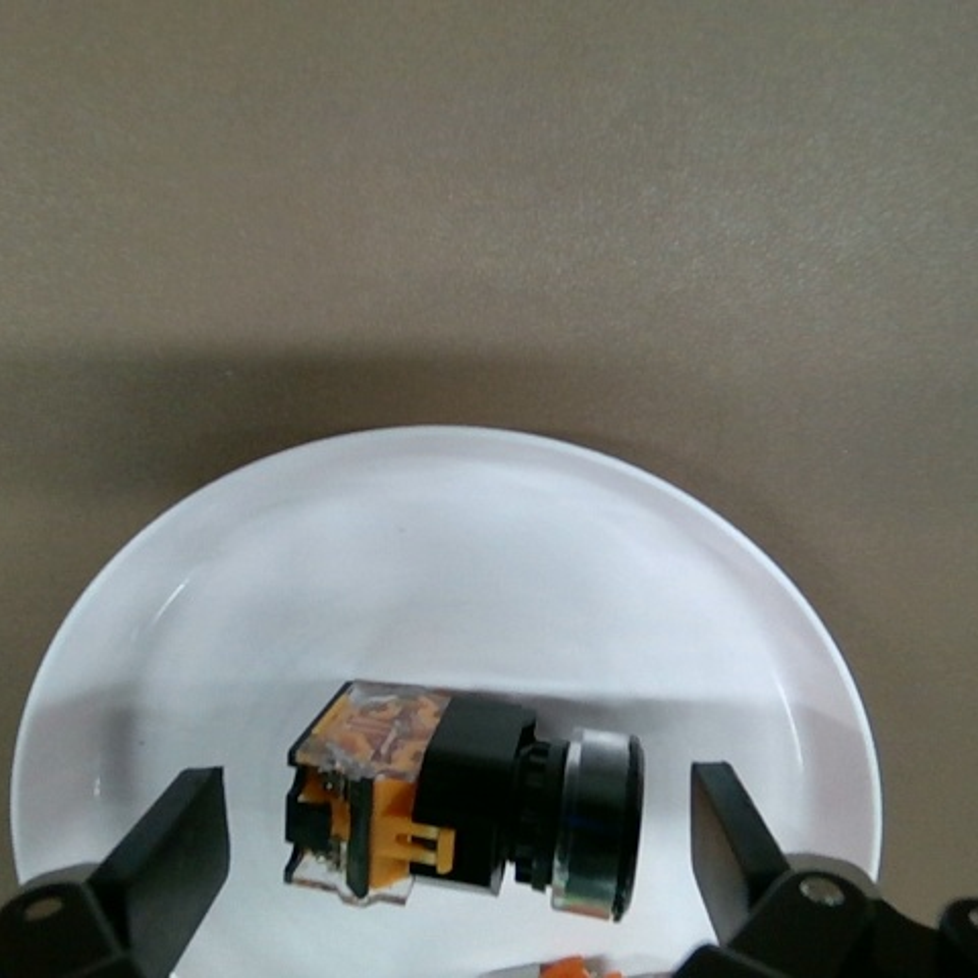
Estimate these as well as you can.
(1) Which direction and how far sideways to align the fingertips with the plate at (526, 569)?
Solution: Right 15 mm
(2) How far do you have to raise or lower the gripper, in its own frame, to point straight at the plate at (526, 569)?
Solution: Up 42 mm
(3) How far forward, along the gripper's axis, is the plate at (526, 569) from the tips of the jaws?
Solution: 11 mm
